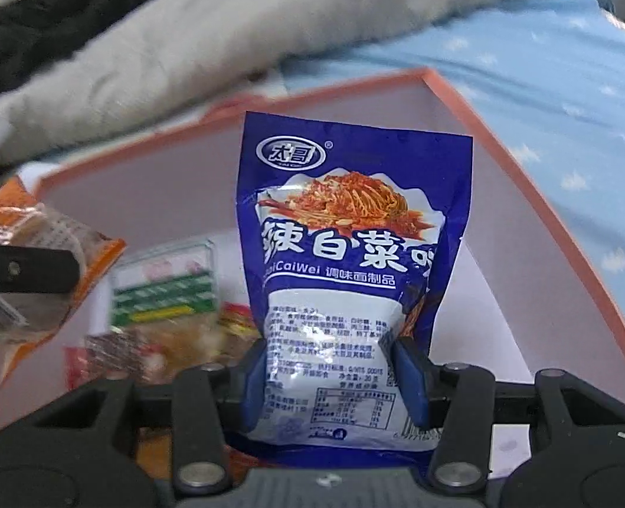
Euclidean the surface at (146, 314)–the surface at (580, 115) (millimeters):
475
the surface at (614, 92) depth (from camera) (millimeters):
428
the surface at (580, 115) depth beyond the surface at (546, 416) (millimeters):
334
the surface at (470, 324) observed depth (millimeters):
292
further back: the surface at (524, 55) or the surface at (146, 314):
surface at (524, 55)
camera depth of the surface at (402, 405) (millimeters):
121
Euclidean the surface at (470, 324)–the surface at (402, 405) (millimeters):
190
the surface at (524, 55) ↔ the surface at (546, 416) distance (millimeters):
575
